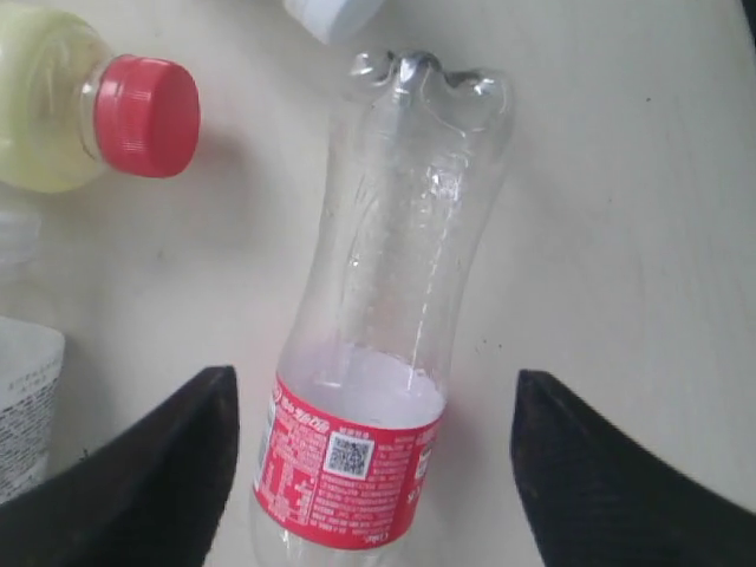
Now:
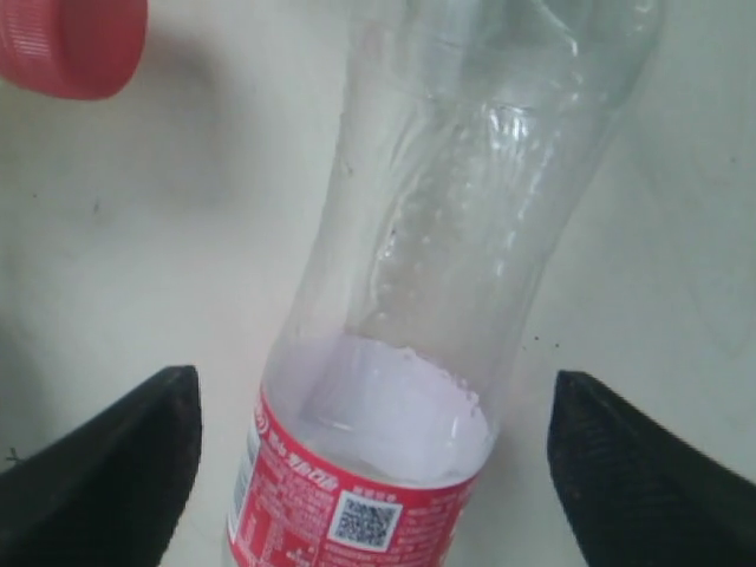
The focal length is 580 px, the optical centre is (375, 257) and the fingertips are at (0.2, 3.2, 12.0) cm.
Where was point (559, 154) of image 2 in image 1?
[463, 198]
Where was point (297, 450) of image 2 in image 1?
[301, 406]
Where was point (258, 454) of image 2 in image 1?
[274, 416]
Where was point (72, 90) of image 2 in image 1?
[153, 171]
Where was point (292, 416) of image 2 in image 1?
[297, 384]
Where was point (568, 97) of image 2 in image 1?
[462, 161]
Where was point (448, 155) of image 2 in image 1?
[391, 203]
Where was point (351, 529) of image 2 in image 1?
[339, 461]
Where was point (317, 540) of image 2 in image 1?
[316, 472]
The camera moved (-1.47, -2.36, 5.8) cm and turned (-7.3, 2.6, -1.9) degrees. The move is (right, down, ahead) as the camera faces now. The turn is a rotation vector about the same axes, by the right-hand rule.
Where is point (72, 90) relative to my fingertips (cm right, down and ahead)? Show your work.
In image 1: (153, 171)
Lens distortion: small
Without the rotation = (153, 171) rotated by (7.3, -2.6, 1.9) degrees = (120, 83)
Disparity in x = 120 − 72 = 48 px
Pixels from centre = 120 − 375 = -255 px
Depth = (focal length × move right − pixels from centre × move ahead) / disparity = (580 × (-1.47) − (-255) × 5.8) / 48 = (-852.6 − (-1479)) / 48 = 626.4 / 48 = 13.0 cm
Right of the camera = (x − centre x) × depth / focal length = (72 − 375) × 13.0 / 580 = -6.8 cm
Down from the camera = (y − centre y) × depth / focal length = (90 − 257) × 13.0 / 580 = -3.7 cm
Offset = (right, down, depth) − fingertips = (-6.8, -3.7, 13.0) − (0.2, 3.2, 12.0) = (-7.0, -6.9, 1.0) cm
Would the fingertips close on that exact spot? no
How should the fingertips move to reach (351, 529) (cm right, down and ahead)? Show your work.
In image 1: (339, 461)
Lens distortion: small
Without the rotation = (339, 461) rotated by (7.3, -2.6, 1.9) degrees = (309, 380)
Disparity in y = 380 − 529 = -149 px
Pixels from centre = 380 − 257 = 123 px
Depth = (focal length × move down − pixels from centre × move ahead) / disparity = (580 × (-2.36) − 123 × 5.8) / (-149) = (-1368.8 − 713.4) / (-149) = -2082.2 / (-149) = 14.0 cm
Right of the camera = (x − centre x) × depth / focal length = (351 − 375) × 14.0 / 580 = -0.6 cm
Down from the camera = (y − centre y) × depth / focal length = (529 − 257) × 14.0 / 580 = 6.6 cm
Offset = (right, down, depth) − fingertips = (-0.6, 6.6, 14.0) − (0.2, 3.2, 12.0) = (-0.8, 3.4, 2.0) cm
Would the fingertips close on that exact spot? no
